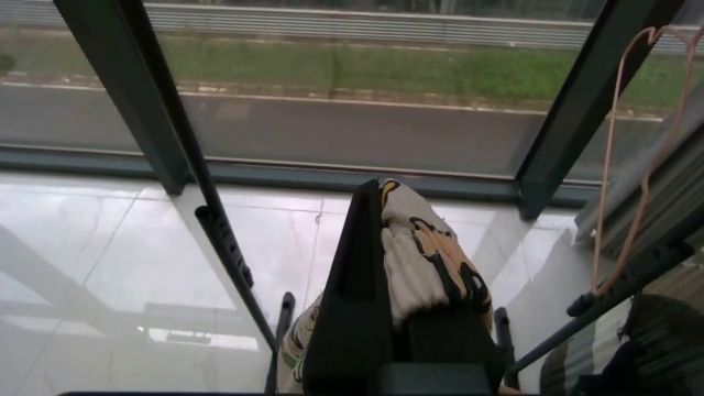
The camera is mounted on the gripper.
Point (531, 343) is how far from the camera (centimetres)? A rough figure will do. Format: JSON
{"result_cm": 117}
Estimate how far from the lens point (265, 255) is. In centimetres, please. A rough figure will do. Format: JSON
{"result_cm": 137}
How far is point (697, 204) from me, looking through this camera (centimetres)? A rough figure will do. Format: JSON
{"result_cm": 112}
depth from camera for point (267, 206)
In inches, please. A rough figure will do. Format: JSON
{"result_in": 60}
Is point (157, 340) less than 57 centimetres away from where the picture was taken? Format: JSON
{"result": false}
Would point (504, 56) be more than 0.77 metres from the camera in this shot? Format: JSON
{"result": true}
